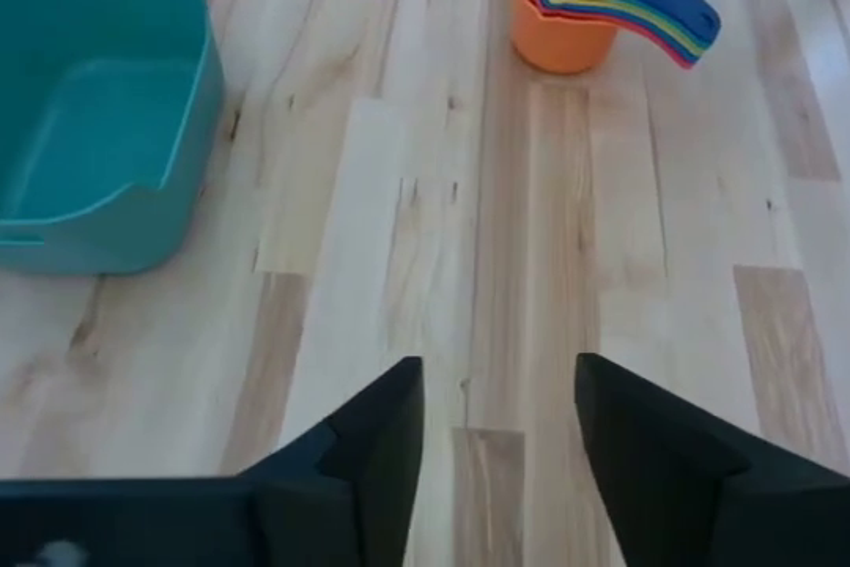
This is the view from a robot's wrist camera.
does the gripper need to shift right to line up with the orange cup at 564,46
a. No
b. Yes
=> b
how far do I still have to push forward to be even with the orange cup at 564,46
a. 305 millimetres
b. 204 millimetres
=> a
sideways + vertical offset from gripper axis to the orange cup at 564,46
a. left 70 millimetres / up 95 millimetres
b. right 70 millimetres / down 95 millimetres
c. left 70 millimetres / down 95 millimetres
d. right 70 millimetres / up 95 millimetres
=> d
